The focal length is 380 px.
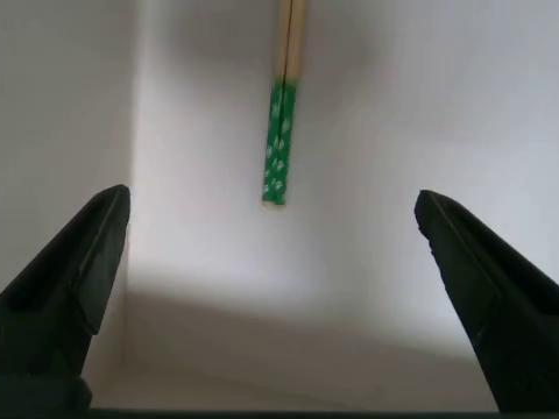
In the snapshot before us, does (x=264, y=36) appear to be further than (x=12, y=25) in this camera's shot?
Yes

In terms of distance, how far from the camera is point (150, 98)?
232 millimetres

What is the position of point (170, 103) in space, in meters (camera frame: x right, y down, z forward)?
(-0.068, -0.066, 0.232)

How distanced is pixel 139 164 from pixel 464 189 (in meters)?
0.20

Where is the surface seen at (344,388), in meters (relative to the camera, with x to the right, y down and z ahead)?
(0.047, 0.131, 0.284)

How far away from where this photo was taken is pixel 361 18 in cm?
21.7

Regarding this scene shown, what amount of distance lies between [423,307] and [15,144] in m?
0.25

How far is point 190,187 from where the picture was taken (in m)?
0.25

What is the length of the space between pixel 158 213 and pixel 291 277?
0.10 m

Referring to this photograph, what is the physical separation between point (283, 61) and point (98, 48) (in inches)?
3.94

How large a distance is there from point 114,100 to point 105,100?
0.01 m

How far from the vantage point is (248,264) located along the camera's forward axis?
10.30 inches

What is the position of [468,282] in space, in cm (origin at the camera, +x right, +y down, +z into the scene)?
(4.9, 1.9, 10.4)

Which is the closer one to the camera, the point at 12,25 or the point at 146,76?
the point at 12,25

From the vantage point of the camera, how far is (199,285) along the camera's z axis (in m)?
0.27

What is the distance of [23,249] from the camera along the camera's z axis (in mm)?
150

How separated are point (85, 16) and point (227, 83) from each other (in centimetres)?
8.6

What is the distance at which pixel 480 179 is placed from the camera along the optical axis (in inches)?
9.33

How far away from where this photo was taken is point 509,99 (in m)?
0.23

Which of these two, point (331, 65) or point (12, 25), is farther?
point (331, 65)

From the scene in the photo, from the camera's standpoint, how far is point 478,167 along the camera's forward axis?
23.5 centimetres
